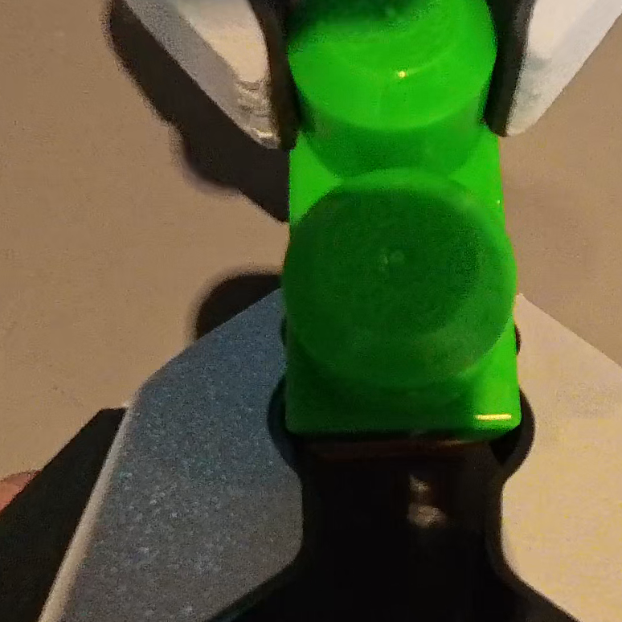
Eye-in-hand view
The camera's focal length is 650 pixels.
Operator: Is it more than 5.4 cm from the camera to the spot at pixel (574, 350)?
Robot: yes
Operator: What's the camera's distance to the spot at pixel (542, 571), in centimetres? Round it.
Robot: 7 cm
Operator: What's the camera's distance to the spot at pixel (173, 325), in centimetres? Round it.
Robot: 15 cm
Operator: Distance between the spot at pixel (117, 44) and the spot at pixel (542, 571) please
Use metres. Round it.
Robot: 0.16 m
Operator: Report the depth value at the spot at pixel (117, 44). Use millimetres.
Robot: 175 mm
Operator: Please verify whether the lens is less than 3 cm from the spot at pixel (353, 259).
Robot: no
